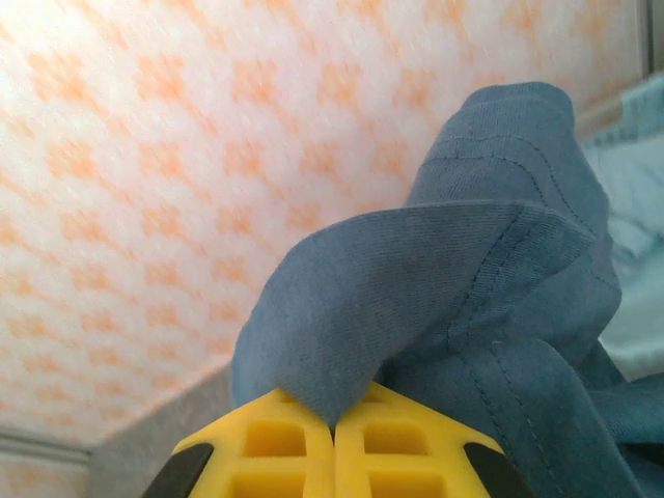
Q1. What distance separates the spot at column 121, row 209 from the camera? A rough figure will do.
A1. 50 centimetres.

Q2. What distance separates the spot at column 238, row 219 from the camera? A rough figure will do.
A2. 55 centimetres.

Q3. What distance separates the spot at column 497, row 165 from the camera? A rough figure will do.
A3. 12 centimetres.

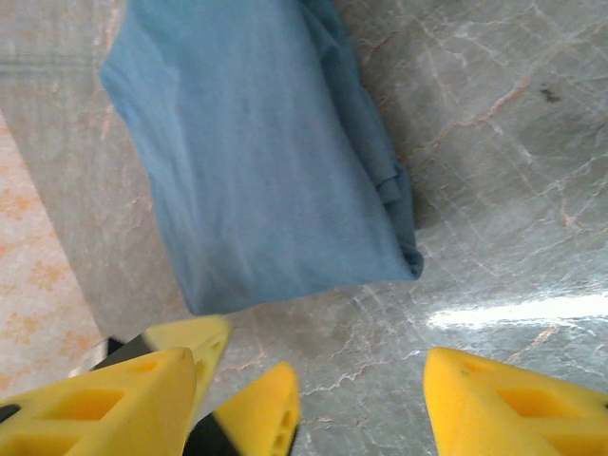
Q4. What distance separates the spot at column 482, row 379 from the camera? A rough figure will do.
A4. 7 centimetres.

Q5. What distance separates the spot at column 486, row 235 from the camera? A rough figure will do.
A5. 17 centimetres.

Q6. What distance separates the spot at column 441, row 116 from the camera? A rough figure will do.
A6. 16 centimetres.

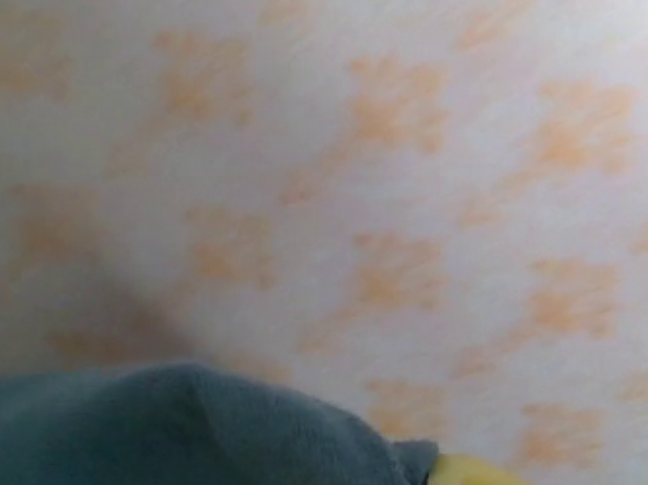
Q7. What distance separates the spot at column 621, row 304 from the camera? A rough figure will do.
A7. 40 centimetres.

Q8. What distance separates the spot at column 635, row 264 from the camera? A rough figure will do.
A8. 39 centimetres.

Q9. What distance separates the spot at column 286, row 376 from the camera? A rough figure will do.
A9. 46 centimetres.

